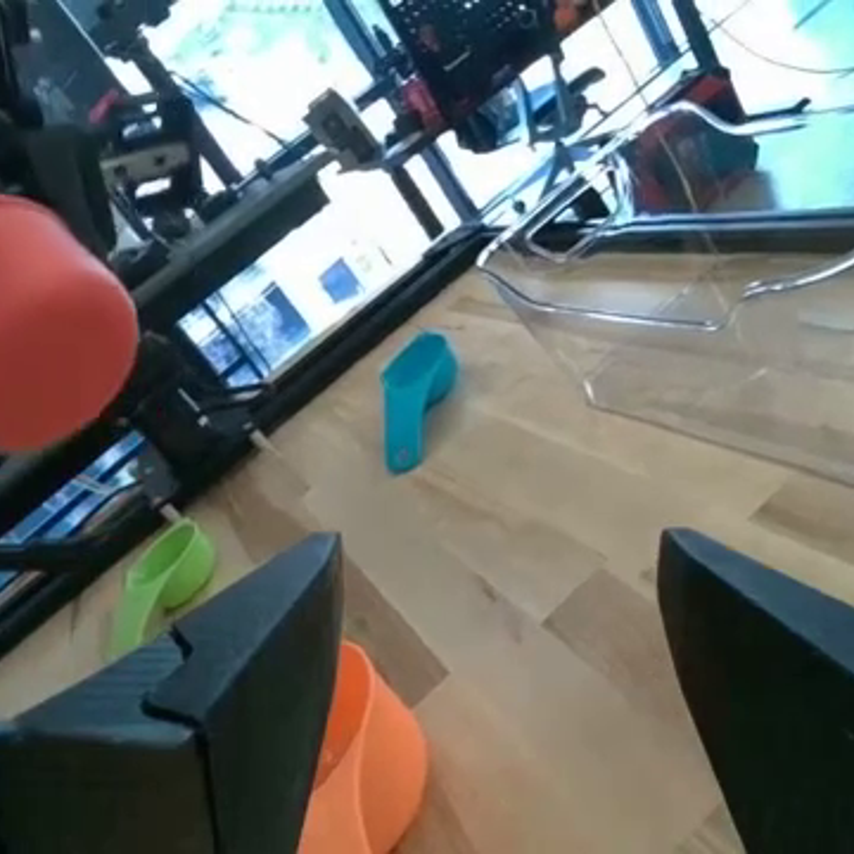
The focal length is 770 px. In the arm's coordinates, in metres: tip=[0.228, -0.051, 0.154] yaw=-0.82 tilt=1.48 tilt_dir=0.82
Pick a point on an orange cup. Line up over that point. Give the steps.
Orange cup: pixel (371, 767)
Where the gripper would land: below the picture
Error right in the picture ≈ -0.121 m
Error up in the picture ≈ 0.102 m
Picture right, in the arm's axes = (cos(yaw), sin(yaw)) = (cos(-0.82), sin(-0.82)) = (0.682, -0.731)
Picture up, in the arm's axes = (-sin(yaw), cos(yaw)) = (0.731, 0.682)
Move = error right · picture right + error up · picture up = -0.121 · (0.682, -0.731) + 0.102 · (0.731, 0.682) = (-0.008, 0.158) m
Target = tip + move = (0.228, -0.051) + (-0.008, 0.158) = (0.220, 0.107) m
Length of the move = √((-0.008)² + 0.158²) = 0.158 m
Lined up already (within 0.02 m)? 0.158 ≥ 0.02, so no
